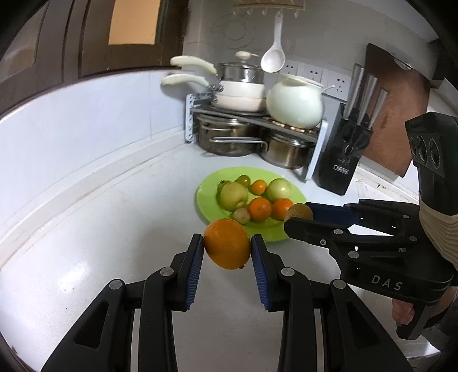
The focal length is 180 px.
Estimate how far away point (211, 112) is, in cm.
44.4
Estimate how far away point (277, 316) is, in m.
0.176
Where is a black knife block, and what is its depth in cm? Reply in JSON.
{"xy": [349, 138], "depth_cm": 32.2}
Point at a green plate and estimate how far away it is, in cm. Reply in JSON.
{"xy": [271, 229], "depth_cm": 28.3}
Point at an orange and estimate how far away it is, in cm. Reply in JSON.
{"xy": [226, 240], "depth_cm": 11.0}
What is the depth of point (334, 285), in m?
0.062
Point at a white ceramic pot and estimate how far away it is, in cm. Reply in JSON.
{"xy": [294, 100], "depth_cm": 33.5}
